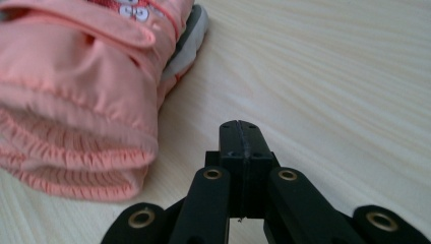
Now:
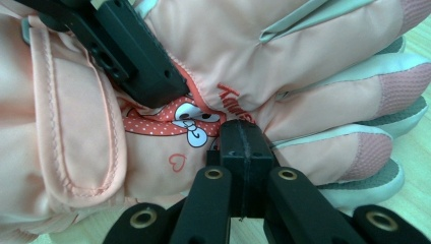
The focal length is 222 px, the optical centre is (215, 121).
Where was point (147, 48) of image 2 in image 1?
moved
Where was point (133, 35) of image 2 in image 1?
moved
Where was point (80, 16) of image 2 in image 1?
moved
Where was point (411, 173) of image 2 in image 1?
[221, 82]
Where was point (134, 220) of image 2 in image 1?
on the gripper
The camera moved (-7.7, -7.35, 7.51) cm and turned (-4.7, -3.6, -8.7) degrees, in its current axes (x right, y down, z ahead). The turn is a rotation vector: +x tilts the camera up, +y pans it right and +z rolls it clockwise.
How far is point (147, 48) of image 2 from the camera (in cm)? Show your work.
Match in image 1: it moved, so can't triangulate
Estimated depth ~ 8.2 cm
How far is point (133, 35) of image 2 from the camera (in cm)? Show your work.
Match in image 1: it moved, so can't triangulate
Estimated depth ~ 8.0 cm
